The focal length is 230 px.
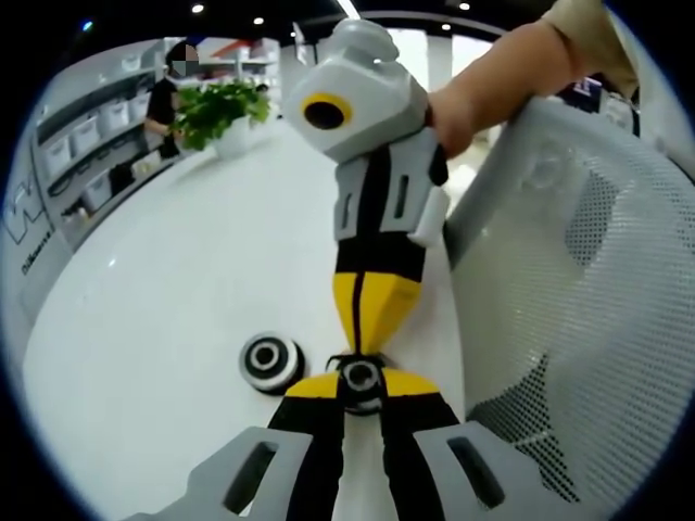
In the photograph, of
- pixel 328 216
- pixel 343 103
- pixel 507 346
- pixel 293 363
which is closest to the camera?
pixel 343 103

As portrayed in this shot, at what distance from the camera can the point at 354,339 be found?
0.129 metres

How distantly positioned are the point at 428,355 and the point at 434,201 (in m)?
0.105

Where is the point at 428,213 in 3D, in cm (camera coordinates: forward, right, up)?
(10.7, 3.5, 2.6)

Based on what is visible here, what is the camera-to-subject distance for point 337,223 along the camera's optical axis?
15.6 centimetres

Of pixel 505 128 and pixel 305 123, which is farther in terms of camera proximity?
pixel 505 128

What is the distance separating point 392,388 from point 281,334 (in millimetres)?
88

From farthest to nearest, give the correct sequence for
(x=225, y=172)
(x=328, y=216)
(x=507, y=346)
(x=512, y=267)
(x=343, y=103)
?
(x=225, y=172)
(x=328, y=216)
(x=512, y=267)
(x=507, y=346)
(x=343, y=103)

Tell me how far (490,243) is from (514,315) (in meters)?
0.080

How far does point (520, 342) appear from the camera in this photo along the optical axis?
0.494ft

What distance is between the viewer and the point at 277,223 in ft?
0.933

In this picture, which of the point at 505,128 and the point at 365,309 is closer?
the point at 365,309

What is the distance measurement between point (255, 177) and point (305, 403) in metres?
0.473

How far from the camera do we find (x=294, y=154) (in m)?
0.533

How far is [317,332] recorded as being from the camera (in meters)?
0.168

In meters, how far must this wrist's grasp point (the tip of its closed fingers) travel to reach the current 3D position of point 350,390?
0.013

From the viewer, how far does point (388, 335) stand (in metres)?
0.123

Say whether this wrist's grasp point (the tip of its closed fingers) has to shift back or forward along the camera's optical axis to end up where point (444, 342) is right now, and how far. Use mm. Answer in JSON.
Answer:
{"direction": "forward", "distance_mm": 40}

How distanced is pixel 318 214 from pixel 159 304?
232mm

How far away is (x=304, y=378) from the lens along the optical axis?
14.2 cm

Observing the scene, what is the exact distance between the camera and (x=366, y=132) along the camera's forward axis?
0.118 meters

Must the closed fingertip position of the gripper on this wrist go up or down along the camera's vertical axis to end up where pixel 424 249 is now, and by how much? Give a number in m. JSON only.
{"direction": "up", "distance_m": 0.068}

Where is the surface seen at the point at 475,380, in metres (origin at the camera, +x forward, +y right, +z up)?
(0.159, 0.100, -0.095)

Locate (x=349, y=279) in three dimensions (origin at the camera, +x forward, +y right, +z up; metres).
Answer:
(0.135, -0.004, -0.007)

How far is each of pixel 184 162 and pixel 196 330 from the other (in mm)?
1141

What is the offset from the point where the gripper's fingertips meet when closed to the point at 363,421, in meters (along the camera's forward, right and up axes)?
(0.004, 0.001, -0.036)
